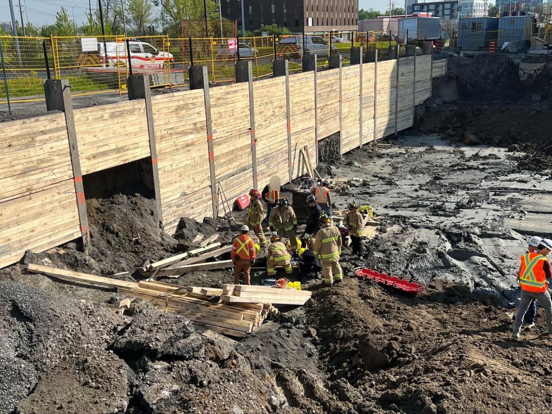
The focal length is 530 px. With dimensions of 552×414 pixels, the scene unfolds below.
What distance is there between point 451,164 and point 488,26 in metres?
28.8

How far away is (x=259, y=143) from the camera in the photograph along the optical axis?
58.2 feet

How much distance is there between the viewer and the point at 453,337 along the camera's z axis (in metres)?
8.66

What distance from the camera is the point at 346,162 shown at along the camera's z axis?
23.3m

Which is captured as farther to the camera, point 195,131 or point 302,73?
point 302,73

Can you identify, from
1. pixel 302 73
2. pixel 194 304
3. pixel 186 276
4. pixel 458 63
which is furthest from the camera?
pixel 458 63

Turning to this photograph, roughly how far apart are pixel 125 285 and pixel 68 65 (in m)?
8.48

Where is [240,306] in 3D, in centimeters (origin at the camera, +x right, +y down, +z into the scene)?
(-63, 174, 935)

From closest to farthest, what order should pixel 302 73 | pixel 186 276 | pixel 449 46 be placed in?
pixel 186 276
pixel 302 73
pixel 449 46

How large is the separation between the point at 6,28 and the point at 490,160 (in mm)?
32275

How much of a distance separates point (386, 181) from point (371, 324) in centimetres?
1230

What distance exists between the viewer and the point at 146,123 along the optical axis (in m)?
12.8

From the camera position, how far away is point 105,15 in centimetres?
5216

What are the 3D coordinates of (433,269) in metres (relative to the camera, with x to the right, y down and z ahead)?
(3.69, 1.46, 12.52)

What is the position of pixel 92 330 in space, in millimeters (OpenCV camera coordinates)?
(-2576, 1729, 7500)

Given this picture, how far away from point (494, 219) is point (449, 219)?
1.27 m

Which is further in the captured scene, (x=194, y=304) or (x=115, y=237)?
(x=115, y=237)

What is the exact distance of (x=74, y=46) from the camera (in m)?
15.3

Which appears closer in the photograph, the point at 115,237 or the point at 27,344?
the point at 27,344

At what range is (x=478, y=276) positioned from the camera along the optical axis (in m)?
12.2

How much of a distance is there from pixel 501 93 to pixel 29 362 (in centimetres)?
3665

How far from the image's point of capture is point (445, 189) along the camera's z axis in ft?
64.7

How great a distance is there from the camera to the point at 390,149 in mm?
26516
